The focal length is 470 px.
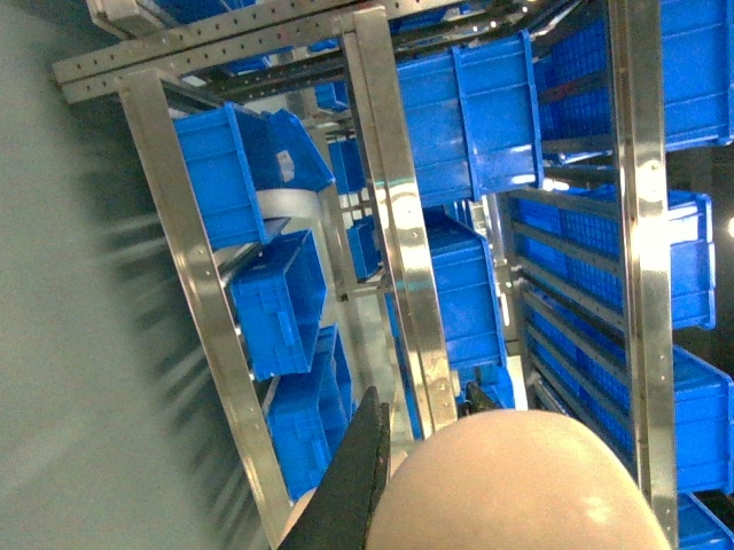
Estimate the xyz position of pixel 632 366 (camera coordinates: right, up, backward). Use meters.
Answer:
(0.630, -0.203, -1.136)

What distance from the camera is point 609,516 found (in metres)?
0.062

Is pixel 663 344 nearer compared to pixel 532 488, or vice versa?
pixel 532 488

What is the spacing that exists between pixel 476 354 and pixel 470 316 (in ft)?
0.317

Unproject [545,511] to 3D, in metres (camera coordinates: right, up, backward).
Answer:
(0.023, -0.031, -0.063)

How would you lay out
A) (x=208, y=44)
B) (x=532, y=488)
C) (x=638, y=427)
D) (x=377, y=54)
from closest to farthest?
(x=532, y=488) < (x=377, y=54) < (x=208, y=44) < (x=638, y=427)

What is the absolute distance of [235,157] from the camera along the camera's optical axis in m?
1.026

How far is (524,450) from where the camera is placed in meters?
0.071

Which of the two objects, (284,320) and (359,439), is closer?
(359,439)

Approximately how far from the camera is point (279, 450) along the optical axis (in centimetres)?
121.7

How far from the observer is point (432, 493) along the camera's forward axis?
69 mm

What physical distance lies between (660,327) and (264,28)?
1116 millimetres

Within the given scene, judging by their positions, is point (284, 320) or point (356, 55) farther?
point (284, 320)

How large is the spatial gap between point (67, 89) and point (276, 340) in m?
0.858

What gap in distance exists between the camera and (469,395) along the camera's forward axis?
0.093 metres

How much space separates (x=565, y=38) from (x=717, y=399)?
1.198 meters

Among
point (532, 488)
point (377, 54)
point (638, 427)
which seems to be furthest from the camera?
point (638, 427)

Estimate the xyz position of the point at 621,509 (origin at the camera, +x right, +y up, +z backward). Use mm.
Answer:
(34, -31, -63)

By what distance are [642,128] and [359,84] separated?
0.569 meters

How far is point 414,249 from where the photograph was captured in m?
0.928

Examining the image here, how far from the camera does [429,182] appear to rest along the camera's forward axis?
1016 millimetres

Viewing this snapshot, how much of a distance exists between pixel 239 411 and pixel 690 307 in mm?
1243

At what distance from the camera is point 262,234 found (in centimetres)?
111.6
